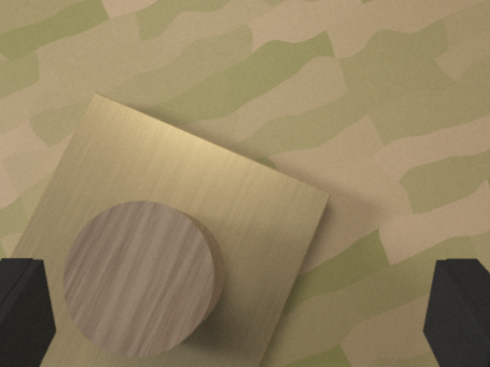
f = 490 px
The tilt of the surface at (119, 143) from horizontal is 0 deg.
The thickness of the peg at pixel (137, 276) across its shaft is 0.046 m.
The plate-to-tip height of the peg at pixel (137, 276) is 0.034 m.
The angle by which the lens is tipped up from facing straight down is 8 deg.
